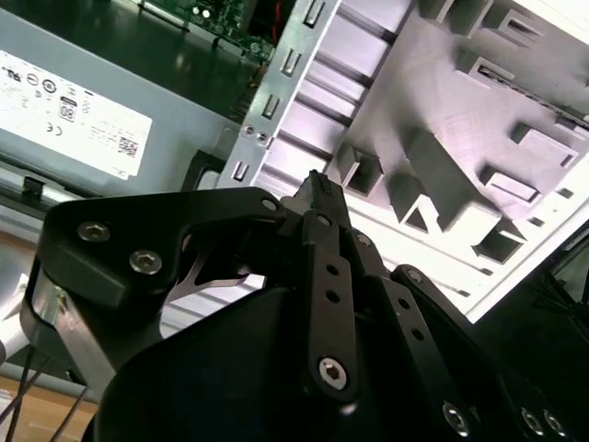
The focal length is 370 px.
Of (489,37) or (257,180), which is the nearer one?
(489,37)

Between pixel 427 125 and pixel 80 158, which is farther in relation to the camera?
pixel 427 125

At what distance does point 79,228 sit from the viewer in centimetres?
7.6

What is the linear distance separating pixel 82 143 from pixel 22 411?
97.2 centimetres

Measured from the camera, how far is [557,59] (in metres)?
0.304

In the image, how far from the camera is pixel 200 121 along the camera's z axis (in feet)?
0.626

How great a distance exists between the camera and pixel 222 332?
7.2 centimetres

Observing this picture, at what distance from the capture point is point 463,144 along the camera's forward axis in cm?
34.4

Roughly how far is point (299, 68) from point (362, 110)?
0.186 metres

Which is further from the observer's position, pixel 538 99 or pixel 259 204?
pixel 538 99

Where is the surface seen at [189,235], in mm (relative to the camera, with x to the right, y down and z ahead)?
(-26, 4, 92)

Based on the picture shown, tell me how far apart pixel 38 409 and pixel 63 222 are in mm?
1051

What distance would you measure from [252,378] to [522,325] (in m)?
1.868

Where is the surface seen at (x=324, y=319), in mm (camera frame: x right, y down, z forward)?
(7, 22, 77)

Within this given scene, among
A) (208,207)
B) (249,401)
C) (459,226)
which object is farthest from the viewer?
(459,226)

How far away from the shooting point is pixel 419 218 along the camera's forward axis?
1.206 feet

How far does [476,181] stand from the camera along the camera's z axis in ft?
1.193

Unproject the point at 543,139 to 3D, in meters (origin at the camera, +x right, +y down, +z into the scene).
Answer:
(0.227, -0.071, 0.327)

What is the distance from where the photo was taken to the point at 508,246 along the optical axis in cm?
36.9

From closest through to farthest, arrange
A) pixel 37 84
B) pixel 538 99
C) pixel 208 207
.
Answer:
pixel 208 207, pixel 37 84, pixel 538 99

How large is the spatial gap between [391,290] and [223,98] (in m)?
0.258

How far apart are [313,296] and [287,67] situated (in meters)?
0.115

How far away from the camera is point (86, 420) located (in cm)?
84.4
